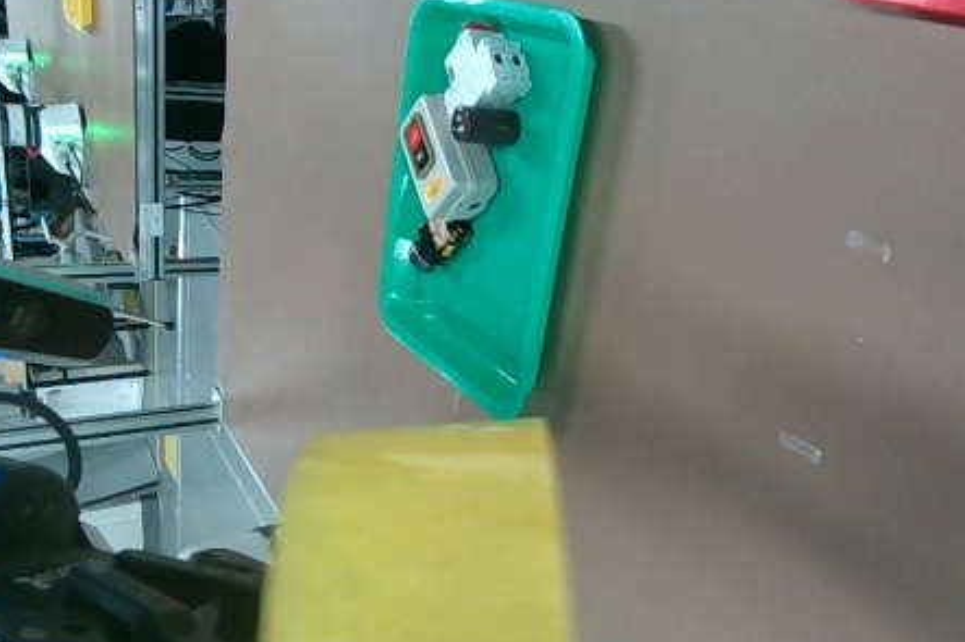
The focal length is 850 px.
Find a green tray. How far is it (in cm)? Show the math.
Location: (475, 316)
Endpoints: (447, 377), (510, 0)
Size in the image = sqrt((510 - 447)^2 + (377 - 0)^2) = 382 px
Real size ≈ 33.0 cm
Distance from the camera = focal length * real size / size in the image = 850 * 33.0 / 382 = 73.4 cm
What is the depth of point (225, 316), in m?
1.482
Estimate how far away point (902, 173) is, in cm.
44.3
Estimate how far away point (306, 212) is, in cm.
112.3
